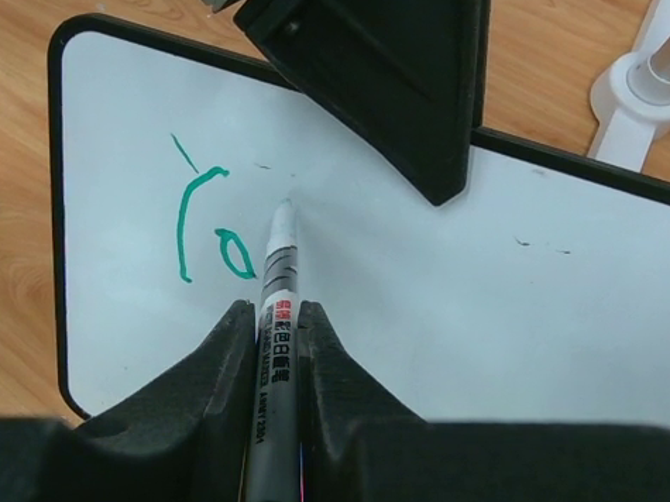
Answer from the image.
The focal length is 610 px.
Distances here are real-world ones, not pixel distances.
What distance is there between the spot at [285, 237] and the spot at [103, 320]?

I get 123 millimeters.

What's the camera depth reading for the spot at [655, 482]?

It's roughly 33 millimeters from the lens.

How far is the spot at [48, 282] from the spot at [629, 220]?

I'd say 319 millimeters.

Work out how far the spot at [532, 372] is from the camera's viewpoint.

Looks like 224 millimeters.

